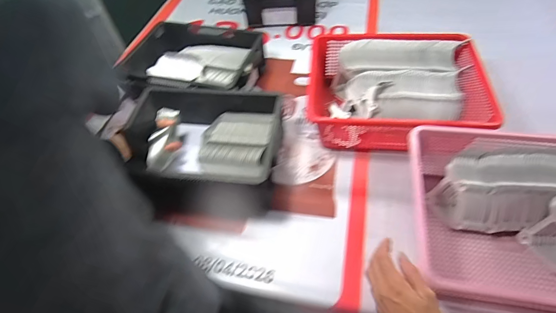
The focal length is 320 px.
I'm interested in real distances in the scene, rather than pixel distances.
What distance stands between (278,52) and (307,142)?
378mm

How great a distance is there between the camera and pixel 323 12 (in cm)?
117.8

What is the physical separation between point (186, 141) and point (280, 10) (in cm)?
56.2

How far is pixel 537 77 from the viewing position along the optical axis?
1.524m

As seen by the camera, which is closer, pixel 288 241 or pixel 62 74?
pixel 62 74

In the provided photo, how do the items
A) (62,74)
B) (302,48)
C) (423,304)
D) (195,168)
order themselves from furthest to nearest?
(302,48)
(195,168)
(423,304)
(62,74)

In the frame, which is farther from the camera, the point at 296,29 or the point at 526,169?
the point at 296,29

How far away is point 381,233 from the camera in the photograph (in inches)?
24.65

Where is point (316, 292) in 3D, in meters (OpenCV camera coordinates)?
(0.069, 0.242, 0.570)

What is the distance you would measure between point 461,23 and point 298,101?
99.5 cm

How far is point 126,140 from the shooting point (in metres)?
0.643

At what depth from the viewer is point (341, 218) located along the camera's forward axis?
25.89 inches

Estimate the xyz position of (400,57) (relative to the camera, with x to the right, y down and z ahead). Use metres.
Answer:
(0.311, -0.250, 0.812)

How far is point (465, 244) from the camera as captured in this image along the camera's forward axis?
1.965 feet

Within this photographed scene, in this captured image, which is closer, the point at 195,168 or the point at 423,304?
the point at 423,304

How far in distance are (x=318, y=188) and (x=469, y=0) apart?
3.784 ft

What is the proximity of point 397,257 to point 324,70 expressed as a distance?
59.1cm

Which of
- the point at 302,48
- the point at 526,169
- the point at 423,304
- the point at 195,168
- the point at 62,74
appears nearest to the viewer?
the point at 62,74

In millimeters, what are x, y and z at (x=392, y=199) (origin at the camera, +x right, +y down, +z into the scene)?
(242, 90, 674)

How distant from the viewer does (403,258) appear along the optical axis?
1.413ft

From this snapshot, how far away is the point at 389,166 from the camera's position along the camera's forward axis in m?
0.731

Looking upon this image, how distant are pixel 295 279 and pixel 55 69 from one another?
50.0 centimetres

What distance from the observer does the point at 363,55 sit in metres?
0.816
